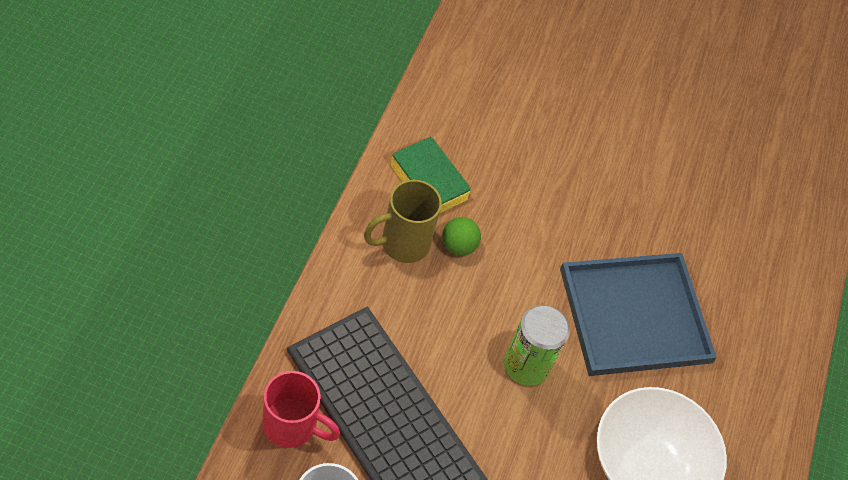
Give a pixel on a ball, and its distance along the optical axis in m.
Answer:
(461, 236), 1.661 m

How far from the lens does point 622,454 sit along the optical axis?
156.8 centimetres

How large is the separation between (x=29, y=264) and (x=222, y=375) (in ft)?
1.694

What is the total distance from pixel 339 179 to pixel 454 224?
122.1 centimetres

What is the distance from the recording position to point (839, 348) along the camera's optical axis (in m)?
2.799

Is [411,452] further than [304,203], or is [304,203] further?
[304,203]

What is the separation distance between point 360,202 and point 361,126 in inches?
49.07

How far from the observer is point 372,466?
1.499m

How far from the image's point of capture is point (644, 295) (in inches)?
67.30

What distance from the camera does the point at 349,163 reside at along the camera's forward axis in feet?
9.470

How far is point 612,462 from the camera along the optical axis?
1.552m

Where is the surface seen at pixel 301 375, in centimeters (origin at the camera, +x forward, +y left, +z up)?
(148.0, 15.7, -17.3)

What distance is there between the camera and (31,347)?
8.239 feet

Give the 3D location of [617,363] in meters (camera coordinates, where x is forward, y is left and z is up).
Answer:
(1.643, -0.275, -0.175)

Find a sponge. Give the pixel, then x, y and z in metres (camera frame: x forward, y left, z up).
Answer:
(431,170), at (1.740, -0.011, 0.104)

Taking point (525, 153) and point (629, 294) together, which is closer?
point (629, 294)

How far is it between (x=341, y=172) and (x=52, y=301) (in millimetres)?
752

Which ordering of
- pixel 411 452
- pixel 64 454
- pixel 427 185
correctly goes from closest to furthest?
pixel 411 452 → pixel 427 185 → pixel 64 454

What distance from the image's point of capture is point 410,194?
5.440ft
